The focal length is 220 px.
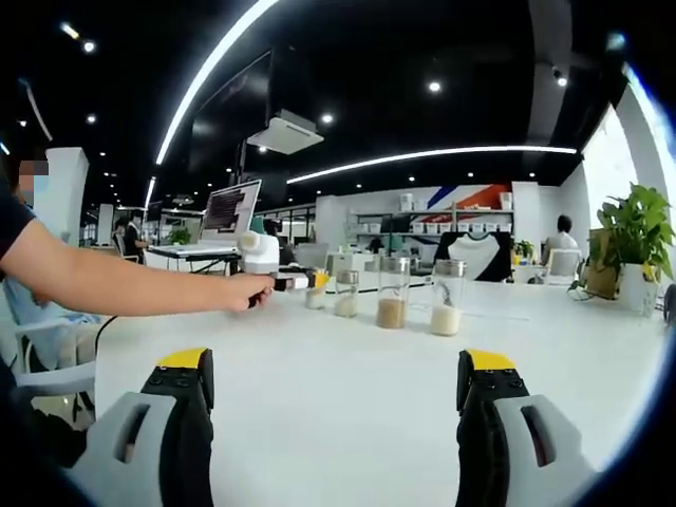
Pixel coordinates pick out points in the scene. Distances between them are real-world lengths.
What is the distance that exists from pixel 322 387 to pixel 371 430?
7.4 centimetres

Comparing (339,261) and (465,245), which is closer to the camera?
(465,245)

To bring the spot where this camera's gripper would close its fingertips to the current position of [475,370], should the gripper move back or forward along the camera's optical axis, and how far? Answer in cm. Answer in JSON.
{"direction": "back", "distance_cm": 5.1}

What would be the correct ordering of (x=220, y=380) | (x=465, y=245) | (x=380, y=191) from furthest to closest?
1. (x=380, y=191)
2. (x=465, y=245)
3. (x=220, y=380)

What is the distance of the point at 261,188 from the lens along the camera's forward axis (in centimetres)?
187.4

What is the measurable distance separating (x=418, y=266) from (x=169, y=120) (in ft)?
17.593

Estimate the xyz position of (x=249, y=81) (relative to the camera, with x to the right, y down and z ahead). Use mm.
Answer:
(-307, -614, 581)

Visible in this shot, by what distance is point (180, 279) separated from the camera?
10.36 inches

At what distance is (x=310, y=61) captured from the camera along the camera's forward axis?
1.859 metres

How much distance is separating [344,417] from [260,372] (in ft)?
0.358

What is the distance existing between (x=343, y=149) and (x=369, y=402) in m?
4.639

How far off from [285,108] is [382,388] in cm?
357.1

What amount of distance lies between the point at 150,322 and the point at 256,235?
0.829 ft

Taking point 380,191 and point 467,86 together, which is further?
point 380,191

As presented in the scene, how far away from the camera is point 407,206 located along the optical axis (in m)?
5.191

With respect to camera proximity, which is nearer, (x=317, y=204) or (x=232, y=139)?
(x=232, y=139)

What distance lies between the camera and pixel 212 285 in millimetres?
303

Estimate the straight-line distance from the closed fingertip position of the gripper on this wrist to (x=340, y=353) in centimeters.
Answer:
16.1

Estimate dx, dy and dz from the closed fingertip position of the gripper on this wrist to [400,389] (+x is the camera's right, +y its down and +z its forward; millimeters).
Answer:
(53, 79, 56)

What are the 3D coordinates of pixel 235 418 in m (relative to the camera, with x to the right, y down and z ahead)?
(-0.079, 0.132, 0.127)

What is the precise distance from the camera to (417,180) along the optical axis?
5184 mm

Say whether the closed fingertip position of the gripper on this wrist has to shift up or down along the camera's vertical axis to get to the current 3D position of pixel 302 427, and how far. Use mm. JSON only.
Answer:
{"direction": "down", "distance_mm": 78}

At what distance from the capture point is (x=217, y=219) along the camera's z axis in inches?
31.32

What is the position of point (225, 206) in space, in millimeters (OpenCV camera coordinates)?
(-430, -182, 786)

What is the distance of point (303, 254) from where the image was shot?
2600 millimetres

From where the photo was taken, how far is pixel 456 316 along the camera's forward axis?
1.006 feet

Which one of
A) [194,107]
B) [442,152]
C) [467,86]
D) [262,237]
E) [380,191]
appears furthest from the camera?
[380,191]
